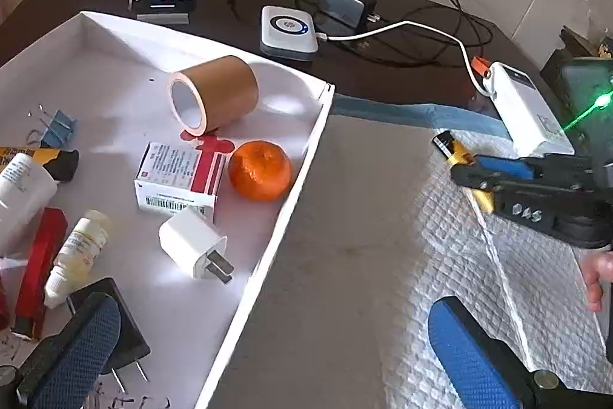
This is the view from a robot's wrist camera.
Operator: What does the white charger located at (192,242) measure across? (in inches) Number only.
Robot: 1.1
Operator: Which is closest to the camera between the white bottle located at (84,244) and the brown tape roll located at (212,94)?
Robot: white bottle
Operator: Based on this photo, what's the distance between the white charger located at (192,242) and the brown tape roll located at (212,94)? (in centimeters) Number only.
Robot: 10.5
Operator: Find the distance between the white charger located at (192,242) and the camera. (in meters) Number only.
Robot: 0.191
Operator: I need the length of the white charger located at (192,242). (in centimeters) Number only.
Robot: 4.7
